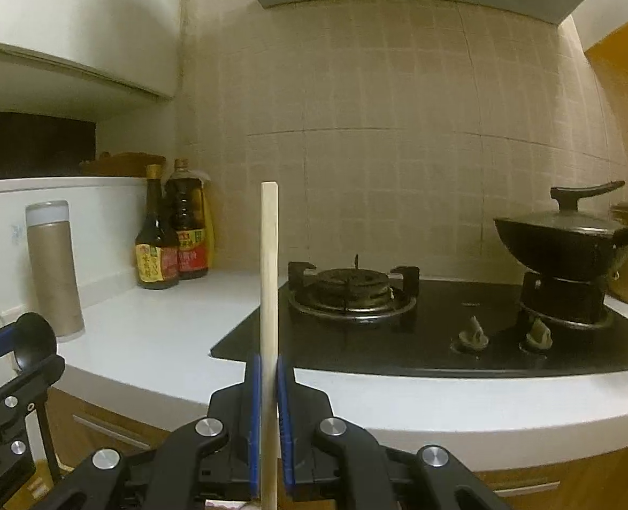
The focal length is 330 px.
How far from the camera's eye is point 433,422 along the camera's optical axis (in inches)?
9.31

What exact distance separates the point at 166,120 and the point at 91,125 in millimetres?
306

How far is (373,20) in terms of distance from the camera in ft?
2.291

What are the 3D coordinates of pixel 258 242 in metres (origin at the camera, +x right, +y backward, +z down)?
(-0.144, -0.849, -0.032)

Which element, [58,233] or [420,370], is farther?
[58,233]

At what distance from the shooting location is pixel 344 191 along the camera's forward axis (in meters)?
0.791

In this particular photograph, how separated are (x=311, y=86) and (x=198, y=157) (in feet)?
1.168

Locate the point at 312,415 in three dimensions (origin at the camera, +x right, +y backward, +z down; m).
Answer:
(0.000, -0.084, 0.044)

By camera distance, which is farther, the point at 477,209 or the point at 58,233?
the point at 477,209

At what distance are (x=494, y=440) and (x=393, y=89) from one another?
75.9 centimetres

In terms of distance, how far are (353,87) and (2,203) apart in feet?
2.550

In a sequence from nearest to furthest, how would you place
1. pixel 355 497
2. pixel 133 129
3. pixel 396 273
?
pixel 355 497 → pixel 396 273 → pixel 133 129

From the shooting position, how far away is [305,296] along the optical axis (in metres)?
0.547

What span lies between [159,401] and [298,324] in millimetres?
224

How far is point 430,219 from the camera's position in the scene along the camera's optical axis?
76.4 cm

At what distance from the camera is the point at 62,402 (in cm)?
32.7

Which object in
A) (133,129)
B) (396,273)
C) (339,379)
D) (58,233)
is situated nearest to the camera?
(339,379)

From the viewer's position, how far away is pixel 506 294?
58.9 cm

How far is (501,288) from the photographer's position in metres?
0.631

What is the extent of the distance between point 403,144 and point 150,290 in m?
0.669

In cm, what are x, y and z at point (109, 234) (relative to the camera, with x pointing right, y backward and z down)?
(-42.0, -58.8, -5.1)

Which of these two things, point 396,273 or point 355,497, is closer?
point 355,497

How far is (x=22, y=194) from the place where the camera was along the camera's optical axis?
369mm
